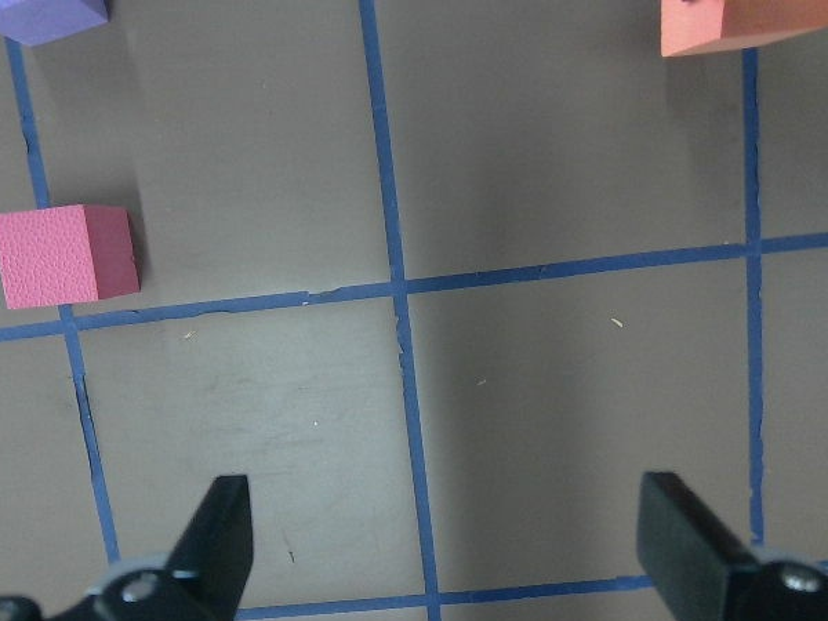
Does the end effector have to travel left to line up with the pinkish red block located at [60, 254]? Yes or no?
Yes
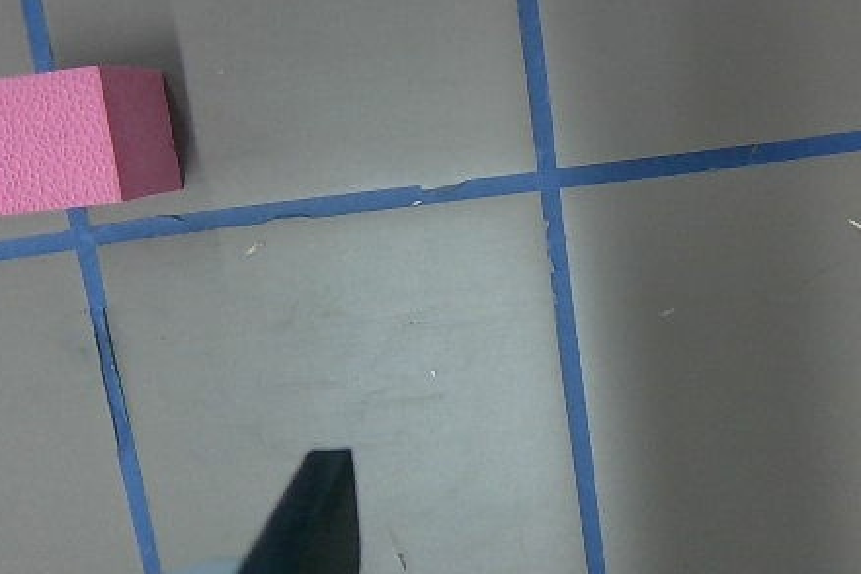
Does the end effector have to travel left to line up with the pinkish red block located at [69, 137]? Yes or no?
Yes
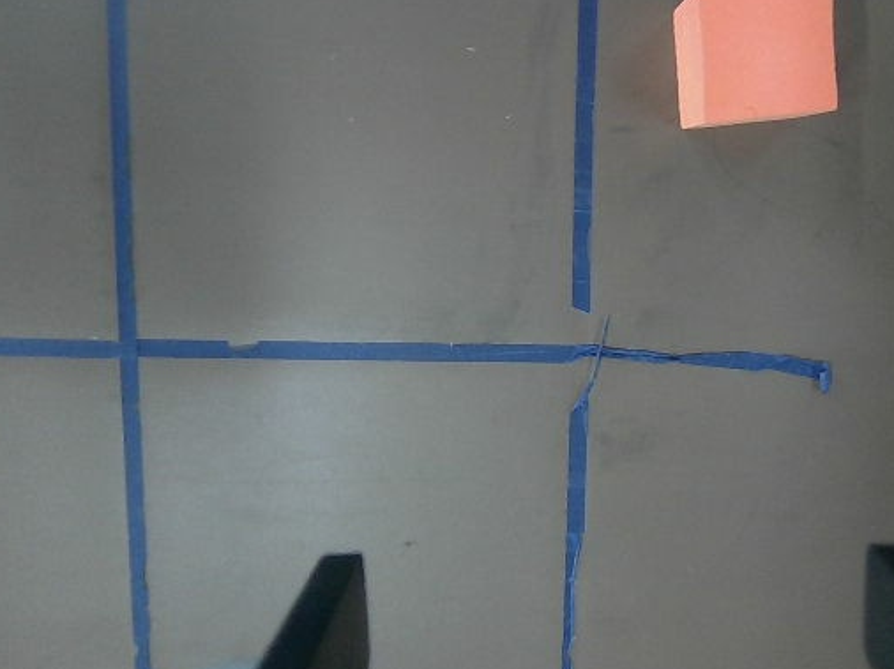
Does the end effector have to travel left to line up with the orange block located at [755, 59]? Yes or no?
No
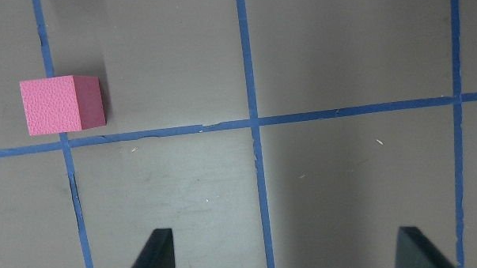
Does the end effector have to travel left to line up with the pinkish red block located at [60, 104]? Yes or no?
Yes
